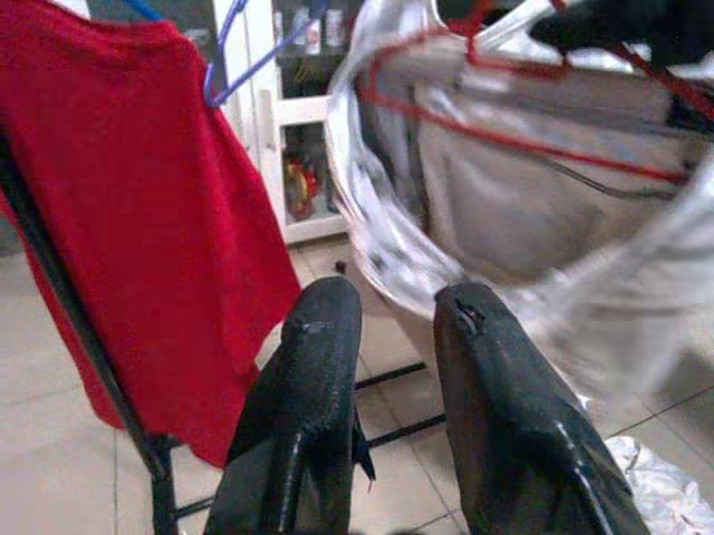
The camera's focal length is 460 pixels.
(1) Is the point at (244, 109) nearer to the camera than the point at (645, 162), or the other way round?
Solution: point at (645, 162)
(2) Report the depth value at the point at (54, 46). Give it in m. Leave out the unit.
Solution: 0.381
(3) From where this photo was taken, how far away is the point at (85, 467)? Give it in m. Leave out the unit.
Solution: 0.893
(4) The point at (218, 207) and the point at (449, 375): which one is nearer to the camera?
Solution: point at (449, 375)
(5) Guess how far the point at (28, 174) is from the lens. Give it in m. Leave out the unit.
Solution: 0.467
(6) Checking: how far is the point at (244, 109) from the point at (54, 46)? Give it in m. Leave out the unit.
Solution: 0.757
